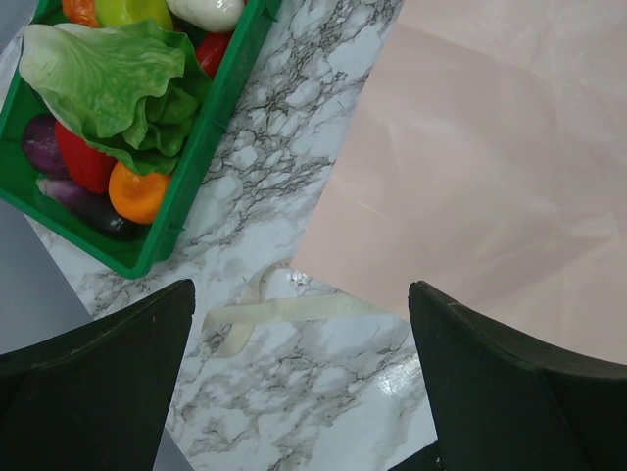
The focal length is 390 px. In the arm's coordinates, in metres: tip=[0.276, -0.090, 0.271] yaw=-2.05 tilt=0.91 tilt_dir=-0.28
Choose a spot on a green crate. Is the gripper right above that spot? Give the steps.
Green crate: pixel (131, 259)
Where the gripper would land: (372, 260)
Gap right in the image: about -0.262 m
Gap up in the image: about 0.000 m
Image right, in the arm's axes = (cos(yaw), sin(yaw)) = (cos(-2.05), sin(-2.05)) = (-0.461, -0.887)
Image up, in the arm's axes = (-sin(yaw), cos(yaw)) = (0.887, -0.461)
Move = gap right * image right + gap up * image up = -0.262 * (-0.461, -0.887) + 0.000 * (0.887, -0.461) = (0.121, 0.232) m
Goal = tip + move = (0.276, -0.090) + (0.121, 0.232) = (0.397, 0.142) m
Distance to move = sqrt(0.121^2 + 0.232^2) = 0.262 m
Lined up (within 0.02 m)? 0.262 >= 0.02, so no
